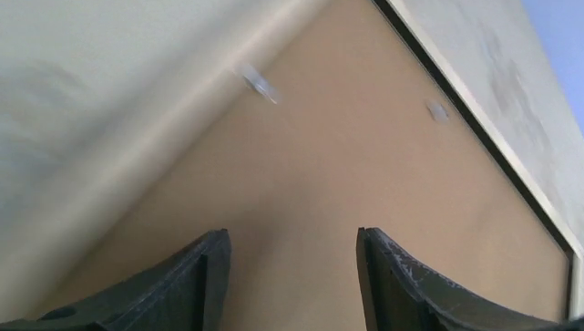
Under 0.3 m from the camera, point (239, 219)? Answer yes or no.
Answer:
yes
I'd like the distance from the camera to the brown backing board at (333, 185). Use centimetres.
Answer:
~21 cm
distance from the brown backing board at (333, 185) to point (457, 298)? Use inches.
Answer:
~5 in
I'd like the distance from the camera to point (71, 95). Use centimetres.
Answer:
~15 cm
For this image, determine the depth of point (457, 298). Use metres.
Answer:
~0.08 m
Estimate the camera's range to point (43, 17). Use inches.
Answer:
~6 in
